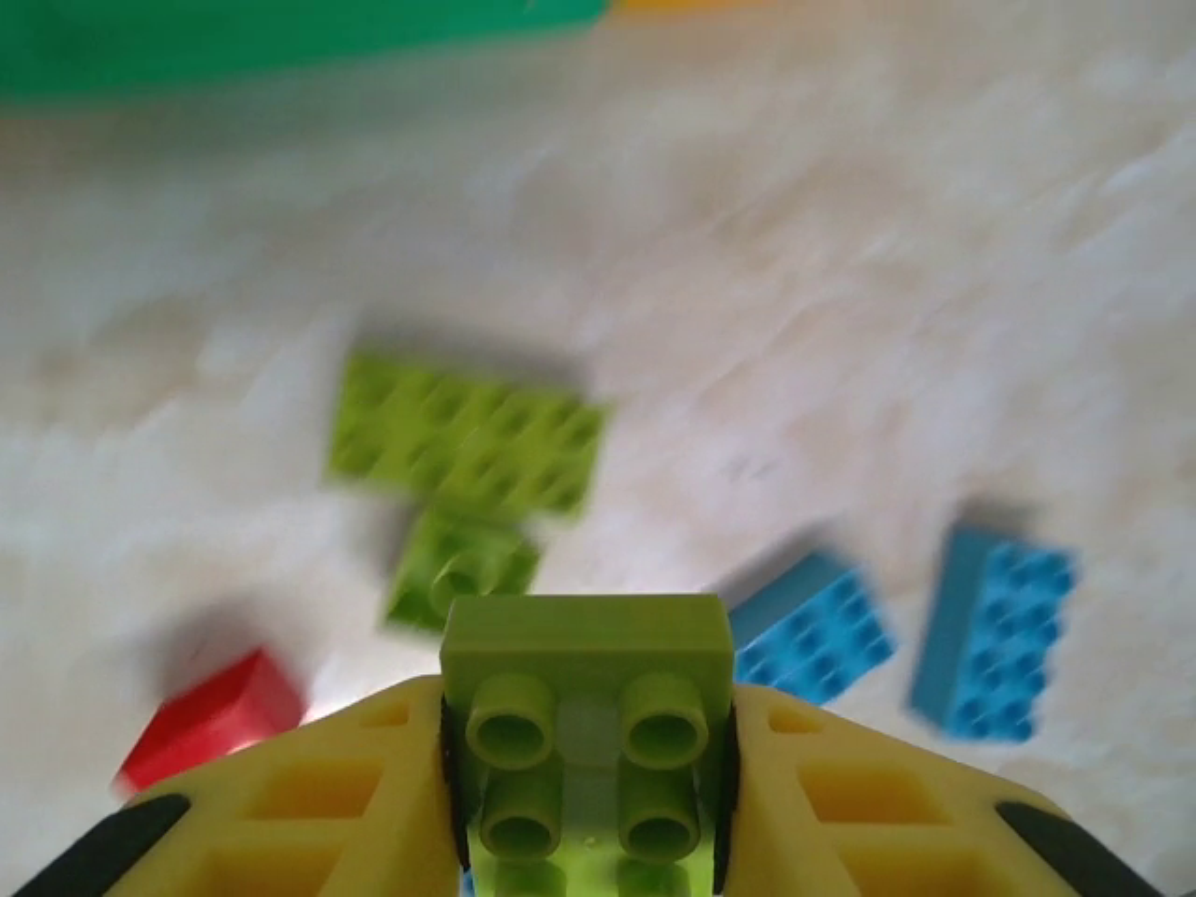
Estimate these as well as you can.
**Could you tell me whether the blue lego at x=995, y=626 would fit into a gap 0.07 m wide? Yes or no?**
Yes.

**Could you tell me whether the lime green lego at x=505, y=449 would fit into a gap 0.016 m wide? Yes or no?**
No.

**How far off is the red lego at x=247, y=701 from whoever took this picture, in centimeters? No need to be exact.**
Roughly 17 cm from the viewpoint.

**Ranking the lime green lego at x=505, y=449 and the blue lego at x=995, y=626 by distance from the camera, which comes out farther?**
The blue lego, it's more distant.

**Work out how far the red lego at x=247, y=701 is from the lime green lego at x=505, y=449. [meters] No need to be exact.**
I get 0.08 m.

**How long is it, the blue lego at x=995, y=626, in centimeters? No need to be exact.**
Estimated 6 cm.

